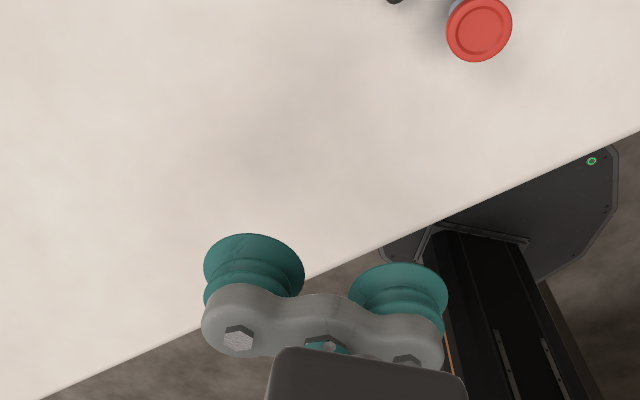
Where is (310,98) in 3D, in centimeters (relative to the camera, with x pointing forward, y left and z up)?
(38.5, 0.8, 8.4)

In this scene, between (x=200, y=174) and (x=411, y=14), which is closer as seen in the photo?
(x=411, y=14)

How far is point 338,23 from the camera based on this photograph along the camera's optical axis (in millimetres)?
350

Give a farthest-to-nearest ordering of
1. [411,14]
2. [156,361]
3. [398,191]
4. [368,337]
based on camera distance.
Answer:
[156,361]
[398,191]
[411,14]
[368,337]

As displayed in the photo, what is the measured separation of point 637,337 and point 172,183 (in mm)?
1817

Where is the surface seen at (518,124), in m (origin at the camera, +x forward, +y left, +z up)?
(0.388, -0.166, 0.063)

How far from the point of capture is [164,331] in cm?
56.1

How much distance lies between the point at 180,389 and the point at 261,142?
1858 millimetres

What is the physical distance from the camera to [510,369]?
0.776 meters

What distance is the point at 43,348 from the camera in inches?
23.32

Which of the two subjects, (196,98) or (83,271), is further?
(83,271)

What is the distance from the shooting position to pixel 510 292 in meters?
0.944

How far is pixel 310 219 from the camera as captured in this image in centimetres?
45.5

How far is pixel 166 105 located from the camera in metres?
0.395

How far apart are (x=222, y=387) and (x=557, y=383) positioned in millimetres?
1499

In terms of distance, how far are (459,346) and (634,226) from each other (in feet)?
2.952

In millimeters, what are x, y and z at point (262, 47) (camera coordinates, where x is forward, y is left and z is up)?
(363, 45, 119)

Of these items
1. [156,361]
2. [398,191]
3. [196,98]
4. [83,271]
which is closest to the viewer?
[196,98]

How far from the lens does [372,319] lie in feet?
0.435

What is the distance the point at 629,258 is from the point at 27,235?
1.601 metres

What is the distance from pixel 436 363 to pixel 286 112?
293 millimetres

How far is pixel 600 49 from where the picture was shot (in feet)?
1.150

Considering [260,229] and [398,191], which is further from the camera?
[260,229]
